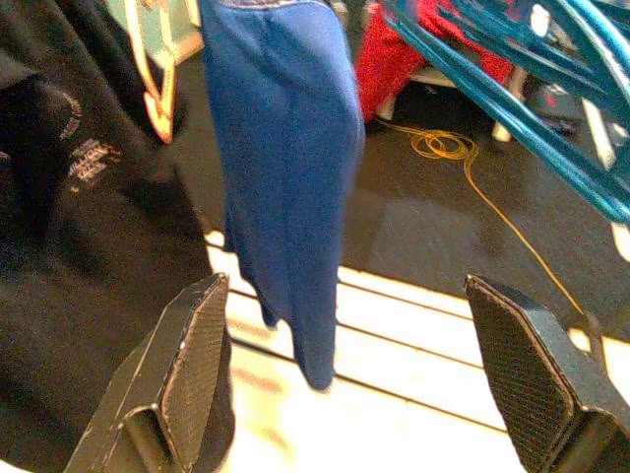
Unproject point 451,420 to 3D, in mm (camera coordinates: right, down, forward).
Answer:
(270, 366, 776)

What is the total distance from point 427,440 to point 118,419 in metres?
0.811

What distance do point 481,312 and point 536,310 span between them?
1.7 centimetres

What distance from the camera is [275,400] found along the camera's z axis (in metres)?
0.814

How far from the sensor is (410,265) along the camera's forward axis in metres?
1.035

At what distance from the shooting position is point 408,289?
98.3cm

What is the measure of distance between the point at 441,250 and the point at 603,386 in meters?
1.037

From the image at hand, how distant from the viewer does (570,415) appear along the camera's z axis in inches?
2.62

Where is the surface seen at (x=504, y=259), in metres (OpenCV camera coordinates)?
(0.492, 0.069, 1.023)

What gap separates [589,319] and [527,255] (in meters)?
0.206

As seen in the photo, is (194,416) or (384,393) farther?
(384,393)

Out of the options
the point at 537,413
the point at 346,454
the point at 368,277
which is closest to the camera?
the point at 537,413

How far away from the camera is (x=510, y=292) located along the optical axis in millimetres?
96

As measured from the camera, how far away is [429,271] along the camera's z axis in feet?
3.339

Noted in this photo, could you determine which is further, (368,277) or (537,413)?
(368,277)

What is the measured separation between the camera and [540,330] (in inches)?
3.15

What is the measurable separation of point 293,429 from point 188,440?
0.780 meters

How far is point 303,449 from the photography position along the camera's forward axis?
0.752 metres

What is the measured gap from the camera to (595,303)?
908 millimetres

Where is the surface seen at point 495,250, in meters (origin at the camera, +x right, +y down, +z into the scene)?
(0.479, 0.048, 1.045)

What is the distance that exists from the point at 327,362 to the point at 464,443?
1.422 feet

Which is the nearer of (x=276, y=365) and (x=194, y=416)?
(x=194, y=416)

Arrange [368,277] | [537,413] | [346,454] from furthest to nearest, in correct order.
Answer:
[368,277], [346,454], [537,413]
